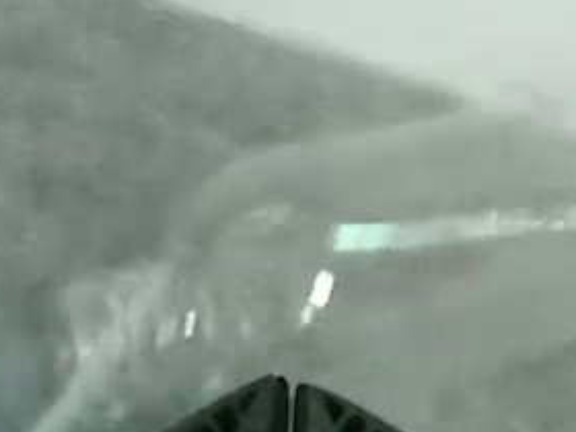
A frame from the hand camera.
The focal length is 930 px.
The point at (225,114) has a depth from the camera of 19.3 centimetres.
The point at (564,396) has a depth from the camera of 15.4 centimetres.
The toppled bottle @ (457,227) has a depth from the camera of 17.9 centimetres.
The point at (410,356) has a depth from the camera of 15.5 centimetres.
